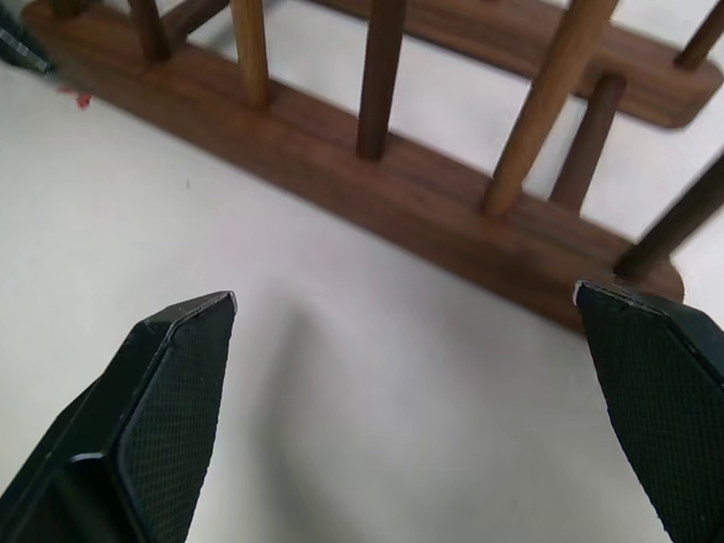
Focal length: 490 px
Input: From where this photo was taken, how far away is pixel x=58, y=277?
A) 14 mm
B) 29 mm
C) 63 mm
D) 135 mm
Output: D
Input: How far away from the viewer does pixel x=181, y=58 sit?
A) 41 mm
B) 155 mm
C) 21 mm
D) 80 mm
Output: B
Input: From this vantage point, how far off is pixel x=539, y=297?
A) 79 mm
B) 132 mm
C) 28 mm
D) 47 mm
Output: B
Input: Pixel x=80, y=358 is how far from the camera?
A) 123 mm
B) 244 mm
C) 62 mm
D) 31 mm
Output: A
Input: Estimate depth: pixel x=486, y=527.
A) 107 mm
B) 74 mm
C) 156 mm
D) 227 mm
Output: A
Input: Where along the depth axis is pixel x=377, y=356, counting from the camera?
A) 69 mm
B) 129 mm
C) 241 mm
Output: B
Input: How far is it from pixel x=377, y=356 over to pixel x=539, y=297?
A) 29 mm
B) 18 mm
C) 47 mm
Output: C
